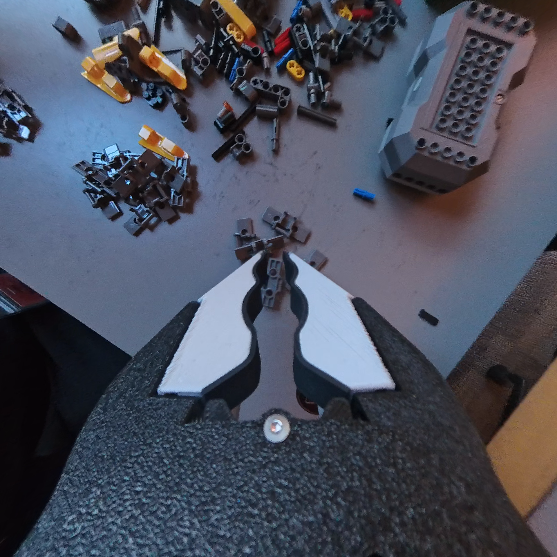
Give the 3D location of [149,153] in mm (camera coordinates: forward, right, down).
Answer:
(167, -92, -89)

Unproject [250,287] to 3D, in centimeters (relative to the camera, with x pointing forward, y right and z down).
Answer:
(10.2, -1.2, 0.4)

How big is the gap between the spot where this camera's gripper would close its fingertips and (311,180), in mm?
74

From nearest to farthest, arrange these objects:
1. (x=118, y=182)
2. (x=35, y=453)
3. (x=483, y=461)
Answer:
1. (x=483, y=461)
2. (x=118, y=182)
3. (x=35, y=453)

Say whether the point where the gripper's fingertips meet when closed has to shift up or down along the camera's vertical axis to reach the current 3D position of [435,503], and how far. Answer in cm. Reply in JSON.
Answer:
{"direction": "down", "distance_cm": 5.4}

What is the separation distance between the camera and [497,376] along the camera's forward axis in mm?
804

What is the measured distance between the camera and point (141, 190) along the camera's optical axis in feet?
0.573

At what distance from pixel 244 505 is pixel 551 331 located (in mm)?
1267

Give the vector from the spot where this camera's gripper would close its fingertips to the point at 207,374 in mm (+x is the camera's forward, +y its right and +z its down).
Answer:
(-86, -20, 41)

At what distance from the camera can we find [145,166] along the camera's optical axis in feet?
0.560

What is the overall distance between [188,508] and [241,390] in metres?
0.031

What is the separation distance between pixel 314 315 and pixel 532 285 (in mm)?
1157

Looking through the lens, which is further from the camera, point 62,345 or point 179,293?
point 62,345

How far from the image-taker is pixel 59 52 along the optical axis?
7.20 inches

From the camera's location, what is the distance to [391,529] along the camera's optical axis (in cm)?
3.9

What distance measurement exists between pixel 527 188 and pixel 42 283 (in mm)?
389

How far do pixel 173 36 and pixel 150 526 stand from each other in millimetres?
275

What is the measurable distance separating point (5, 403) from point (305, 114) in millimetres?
393

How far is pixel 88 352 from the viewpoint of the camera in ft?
0.929

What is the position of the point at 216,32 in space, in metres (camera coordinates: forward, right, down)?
(0.175, -0.046, -0.184)

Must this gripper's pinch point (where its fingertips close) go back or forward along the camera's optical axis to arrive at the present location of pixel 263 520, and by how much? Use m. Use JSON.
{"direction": "back", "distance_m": 0.113}

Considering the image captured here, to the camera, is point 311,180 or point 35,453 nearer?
point 311,180

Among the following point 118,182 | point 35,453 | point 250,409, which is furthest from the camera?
point 35,453

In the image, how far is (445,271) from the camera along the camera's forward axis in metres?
0.182

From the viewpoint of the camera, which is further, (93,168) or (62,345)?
(62,345)

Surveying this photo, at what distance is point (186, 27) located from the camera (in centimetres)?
18.0

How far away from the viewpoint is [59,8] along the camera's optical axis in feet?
0.595
